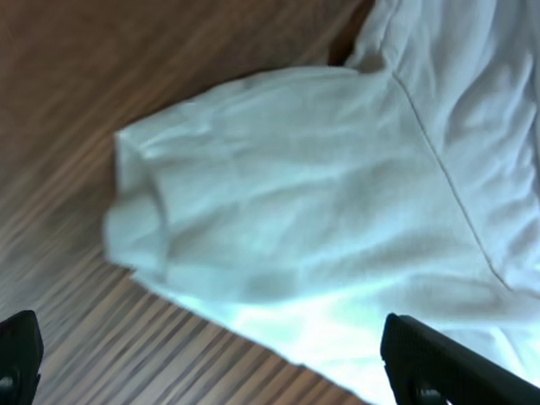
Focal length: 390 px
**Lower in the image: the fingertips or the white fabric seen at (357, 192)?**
The fingertips

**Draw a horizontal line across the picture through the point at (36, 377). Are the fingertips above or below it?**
Above

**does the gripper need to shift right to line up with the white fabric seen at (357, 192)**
Yep

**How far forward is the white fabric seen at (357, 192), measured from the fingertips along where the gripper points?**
~4.8 cm

